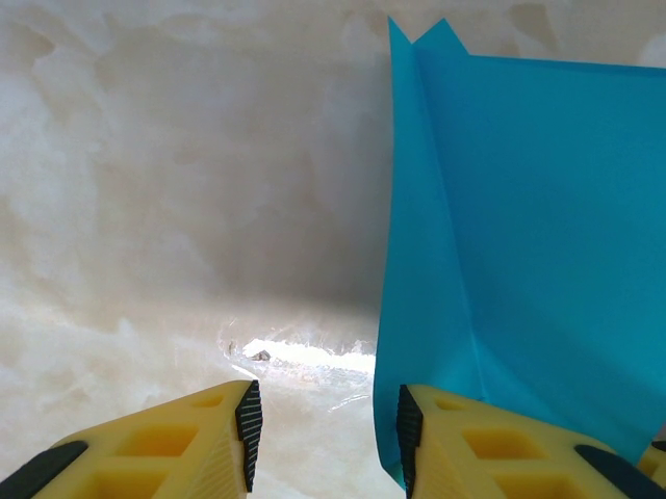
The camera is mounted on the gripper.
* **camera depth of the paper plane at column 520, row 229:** 0.117 m.
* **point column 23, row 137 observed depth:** 0.117 m.
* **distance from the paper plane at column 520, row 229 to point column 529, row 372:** 0.045 m.
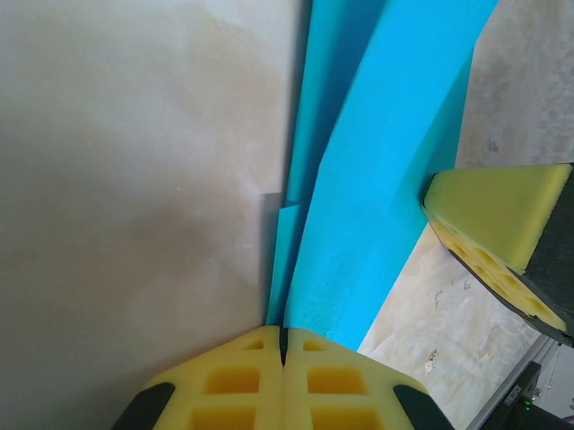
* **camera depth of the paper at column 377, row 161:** 0.092 m.
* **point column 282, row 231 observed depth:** 0.084 m.
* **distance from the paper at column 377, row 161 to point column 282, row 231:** 0.031 m.
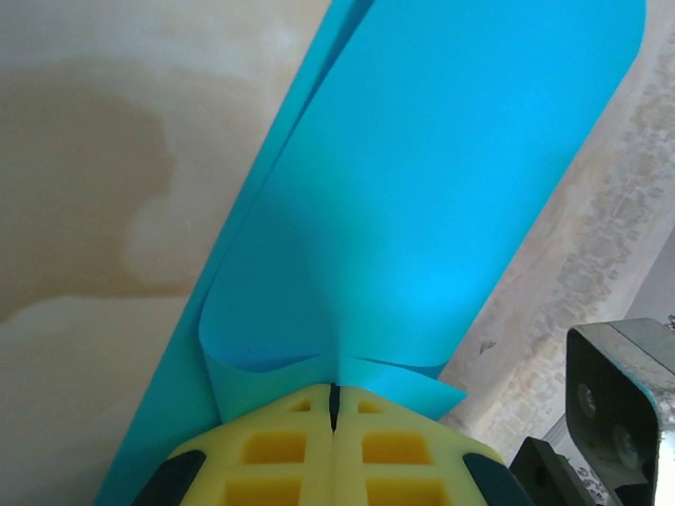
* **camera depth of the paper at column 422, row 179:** 0.085 m.
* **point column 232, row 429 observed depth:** 0.070 m.
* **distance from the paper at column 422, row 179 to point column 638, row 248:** 0.344 m.
